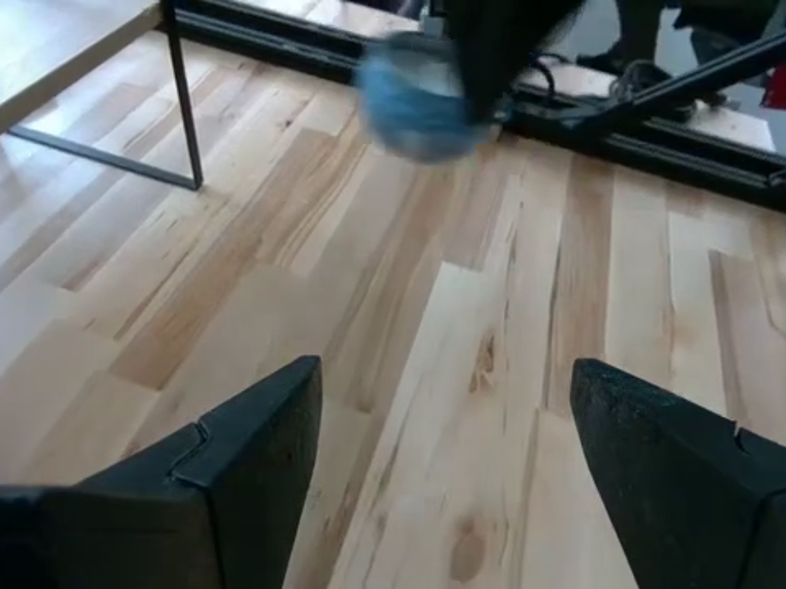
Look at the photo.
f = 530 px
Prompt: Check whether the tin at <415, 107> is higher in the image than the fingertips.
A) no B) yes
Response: B) yes

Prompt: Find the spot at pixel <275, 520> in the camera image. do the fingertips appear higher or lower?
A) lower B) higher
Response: B) higher

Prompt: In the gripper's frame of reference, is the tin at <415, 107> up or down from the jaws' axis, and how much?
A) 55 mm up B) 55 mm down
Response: A) 55 mm up

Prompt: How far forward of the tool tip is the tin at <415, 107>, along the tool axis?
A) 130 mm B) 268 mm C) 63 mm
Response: A) 130 mm

